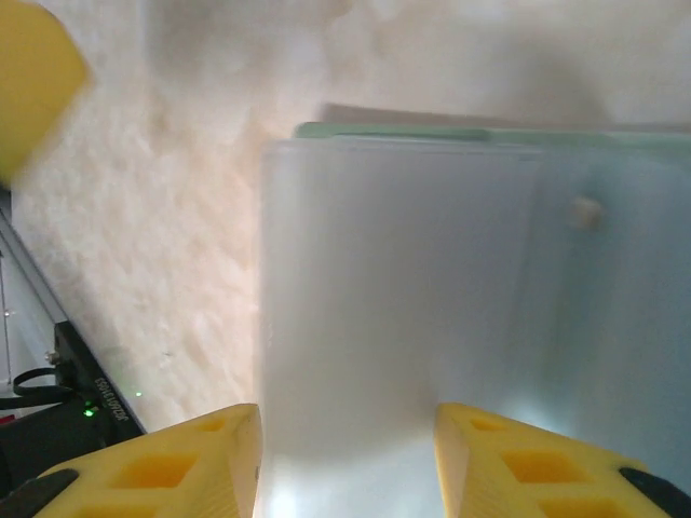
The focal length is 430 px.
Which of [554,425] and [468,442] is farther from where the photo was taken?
[554,425]

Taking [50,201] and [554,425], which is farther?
[50,201]

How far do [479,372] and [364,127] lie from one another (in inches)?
2.90

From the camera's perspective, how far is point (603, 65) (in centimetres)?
8.2

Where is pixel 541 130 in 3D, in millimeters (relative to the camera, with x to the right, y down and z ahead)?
(42, -29, 91)

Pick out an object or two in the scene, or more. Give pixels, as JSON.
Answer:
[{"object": "pale inner panel", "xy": [411, 302]}]

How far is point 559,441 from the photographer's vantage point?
0.234ft

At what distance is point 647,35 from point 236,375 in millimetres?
179

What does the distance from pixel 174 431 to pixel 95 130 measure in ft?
0.771

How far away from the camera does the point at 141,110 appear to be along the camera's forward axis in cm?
20.8

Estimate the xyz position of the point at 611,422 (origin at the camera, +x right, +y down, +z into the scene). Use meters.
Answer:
(0.057, 0.034, 0.090)

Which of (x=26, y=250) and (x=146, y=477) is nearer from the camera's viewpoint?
(x=146, y=477)

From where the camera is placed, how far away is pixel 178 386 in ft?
0.758

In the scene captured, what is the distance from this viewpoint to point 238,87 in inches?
6.16

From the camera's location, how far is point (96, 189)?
0.262 m

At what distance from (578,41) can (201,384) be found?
205mm

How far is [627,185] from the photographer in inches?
3.11

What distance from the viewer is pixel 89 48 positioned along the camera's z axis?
0.777 ft
